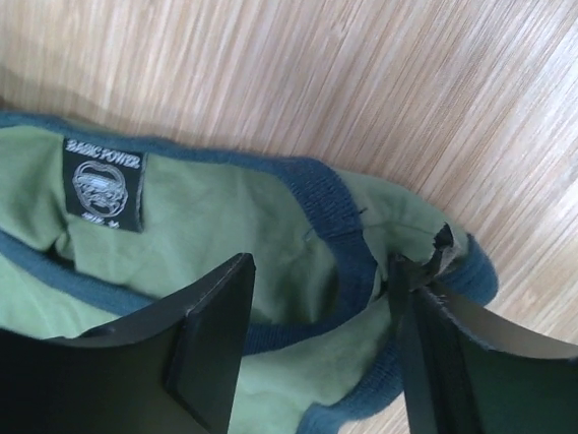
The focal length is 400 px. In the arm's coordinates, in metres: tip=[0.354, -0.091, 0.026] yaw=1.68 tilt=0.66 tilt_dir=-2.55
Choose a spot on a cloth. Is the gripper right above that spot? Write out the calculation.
Cloth: pixel (319, 227)
Where the gripper would land: (325, 260)
Error right in the image ~ 0.000 m
Error up in the image ~ 0.015 m
Image right, in the arm's axes = (cos(yaw), sin(yaw)) = (cos(1.68), sin(1.68)) = (-0.109, 0.994)
Image up, in the arm's axes = (-sin(yaw), cos(yaw)) = (-0.994, -0.109)
Move = error right * image right + error up * image up = 0.000 * (-0.109, 0.994) + 0.015 * (-0.994, -0.109) = (-0.015, -0.002) m
Target = tip + move = (0.354, -0.091) + (-0.015, -0.002) = (0.339, -0.093) m
Length of the move = sqrt((-0.015)**2 + (-0.002)**2) = 0.015 m
Lined up (within 0.02 m)? 0.015 < 0.02, so yes
